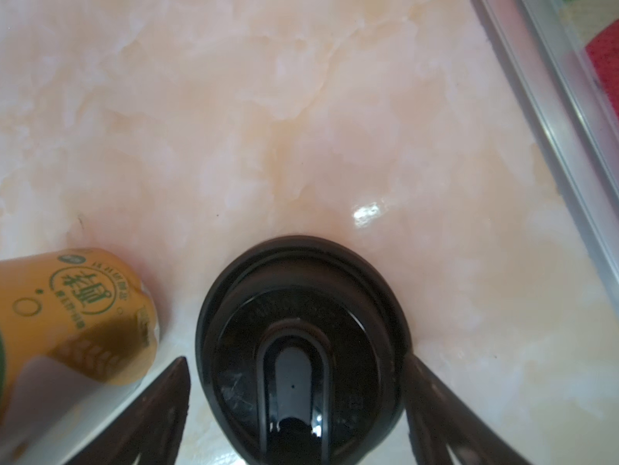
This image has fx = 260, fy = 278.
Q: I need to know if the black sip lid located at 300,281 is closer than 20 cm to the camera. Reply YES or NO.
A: YES.
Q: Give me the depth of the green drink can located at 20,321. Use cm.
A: About 6.2 cm.
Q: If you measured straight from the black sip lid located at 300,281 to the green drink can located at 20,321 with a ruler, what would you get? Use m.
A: About 0.077 m.
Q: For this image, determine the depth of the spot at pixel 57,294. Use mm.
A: About 74 mm.
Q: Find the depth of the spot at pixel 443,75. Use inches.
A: About 4.0 in.
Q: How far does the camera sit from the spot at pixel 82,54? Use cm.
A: About 11.1 cm.
